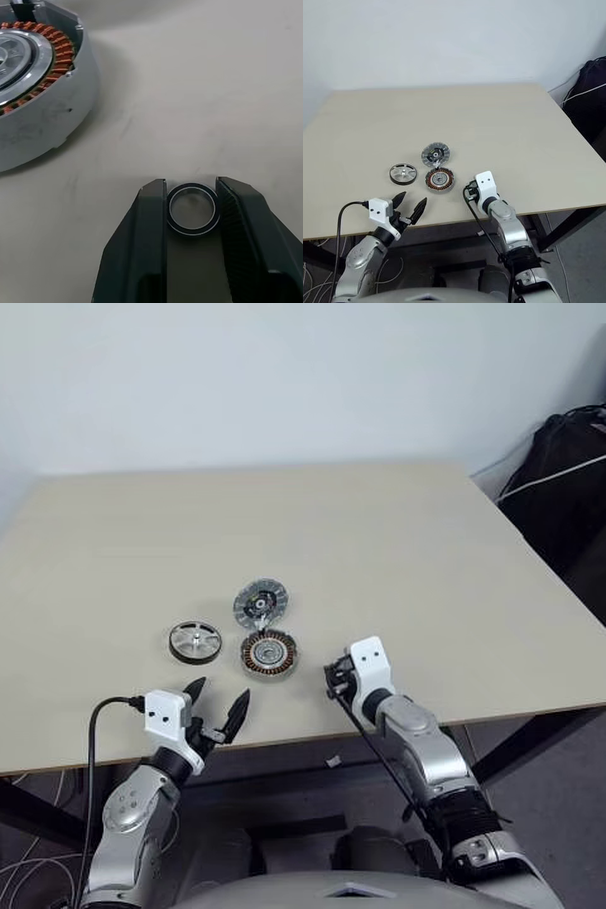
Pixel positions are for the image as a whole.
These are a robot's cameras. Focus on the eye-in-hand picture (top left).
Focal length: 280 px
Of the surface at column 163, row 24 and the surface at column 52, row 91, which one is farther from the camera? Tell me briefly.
The surface at column 163, row 24 is the more distant one.
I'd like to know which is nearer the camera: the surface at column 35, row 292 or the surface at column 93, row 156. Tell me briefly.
That would be the surface at column 35, row 292.
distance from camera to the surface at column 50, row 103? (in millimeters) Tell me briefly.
It's 105 millimetres away.
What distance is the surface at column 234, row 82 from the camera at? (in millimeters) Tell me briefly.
Somewhere near 136 millimetres.
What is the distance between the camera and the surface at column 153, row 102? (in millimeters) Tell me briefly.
Close to 132 millimetres.
